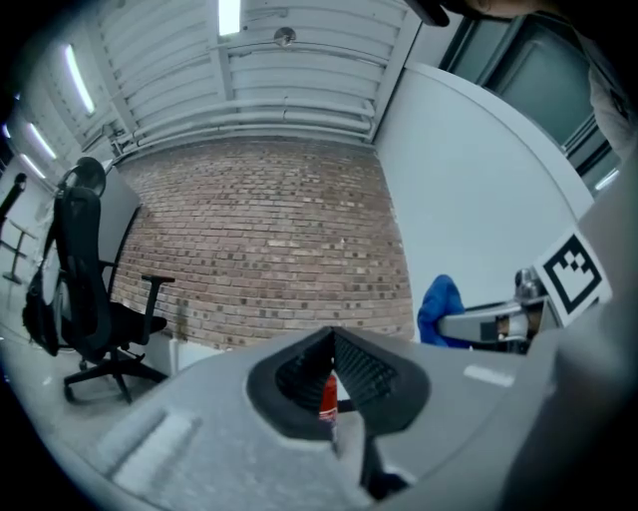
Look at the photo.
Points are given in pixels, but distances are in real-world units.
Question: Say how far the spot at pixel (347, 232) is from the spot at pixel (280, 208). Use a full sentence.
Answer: A straight line from the spot at pixel (347, 232) to the spot at pixel (280, 208) would be 51.8 centimeters long.

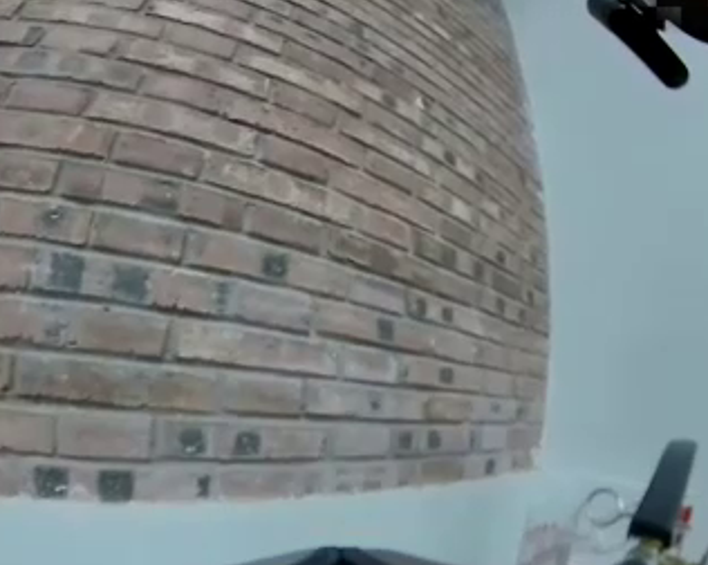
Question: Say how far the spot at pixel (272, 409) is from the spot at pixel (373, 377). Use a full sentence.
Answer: A straight line from the spot at pixel (272, 409) to the spot at pixel (373, 377) would be 16.4 centimeters long.

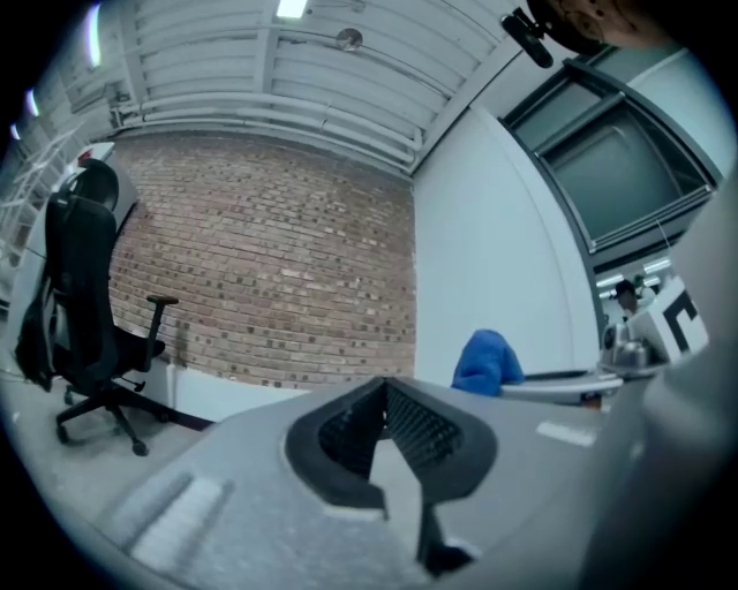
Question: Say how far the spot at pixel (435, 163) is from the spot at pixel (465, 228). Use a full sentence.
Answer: A straight line from the spot at pixel (435, 163) to the spot at pixel (465, 228) would be 92.3 centimeters long.

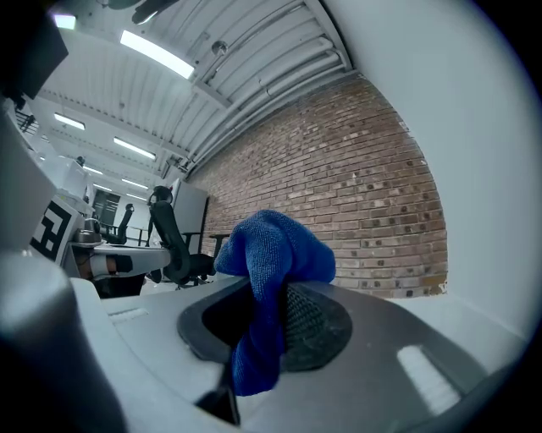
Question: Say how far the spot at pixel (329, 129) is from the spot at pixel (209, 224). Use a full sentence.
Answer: A straight line from the spot at pixel (329, 129) to the spot at pixel (209, 224) would be 182.6 centimeters long.

